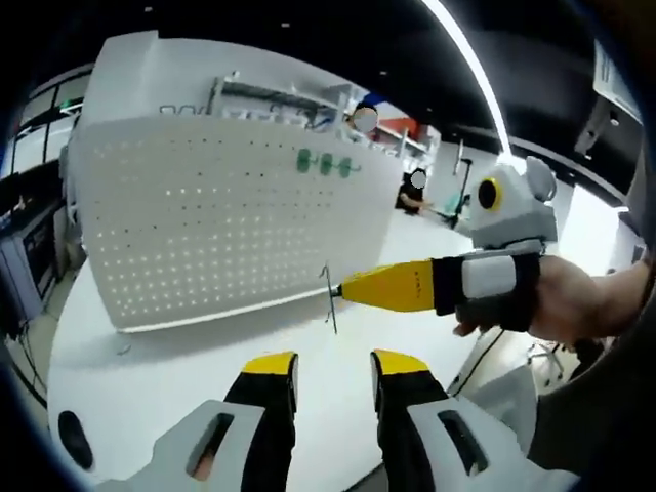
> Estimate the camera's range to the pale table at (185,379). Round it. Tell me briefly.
It's about 24 cm away.
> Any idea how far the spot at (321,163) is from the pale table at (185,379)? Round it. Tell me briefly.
46 cm or so.
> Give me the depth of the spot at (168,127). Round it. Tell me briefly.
Around 20 cm.
